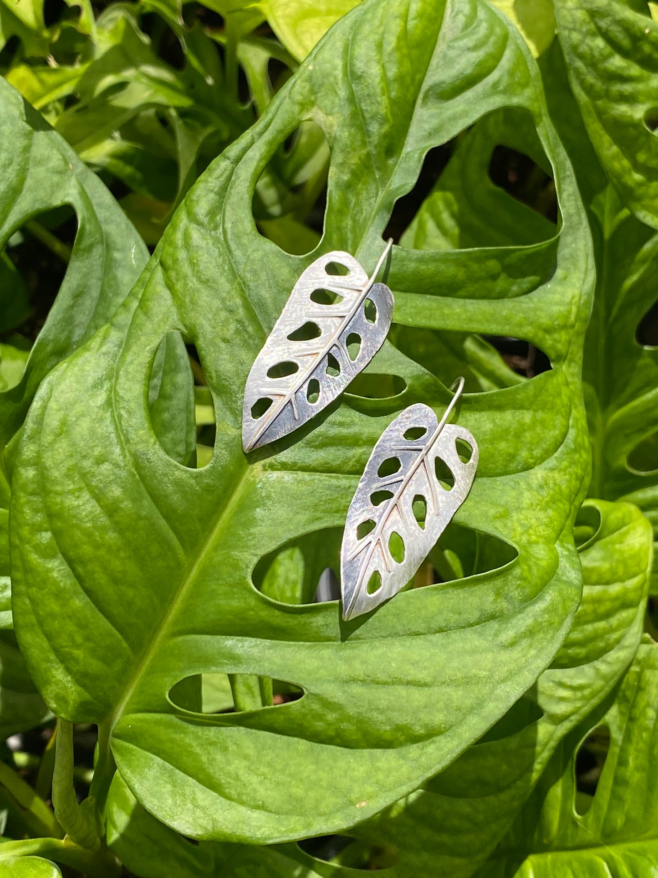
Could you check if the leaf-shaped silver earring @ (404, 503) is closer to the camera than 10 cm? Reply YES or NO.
NO
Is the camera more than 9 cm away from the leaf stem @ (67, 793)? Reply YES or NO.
YES
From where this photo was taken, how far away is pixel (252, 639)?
21.8 cm
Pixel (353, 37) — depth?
22.6 cm
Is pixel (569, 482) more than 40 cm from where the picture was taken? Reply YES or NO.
NO
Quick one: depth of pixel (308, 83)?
22.3 cm
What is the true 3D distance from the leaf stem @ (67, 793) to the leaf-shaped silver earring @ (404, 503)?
8.7 cm
